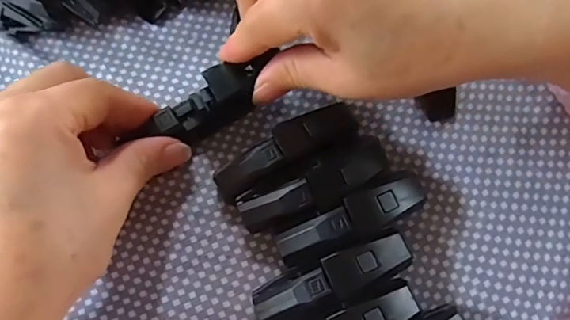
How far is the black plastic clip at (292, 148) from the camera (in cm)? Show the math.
Opposite edges: (217, 186), (349, 110)
Real size ≈ 7.2 cm
Size in the image = sqrt((349 - 217)^2 + (186 - 110)^2) = 152 px
Focal length ≈ 480 px
Distance from the camera = focal length * real size / size in the image = 480 * 7.2 / 152 = 22.7 cm
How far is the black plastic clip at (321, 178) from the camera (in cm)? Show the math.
Opposite edges: (242, 219), (385, 154)
Real size ≈ 7.3 cm
Size in the image = sqrt((385 - 242)^2 + (219 - 154)^2) = 157 px
Distance from the camera = focal length * real size / size in the image = 480 * 7.3 / 157 = 22.3 cm
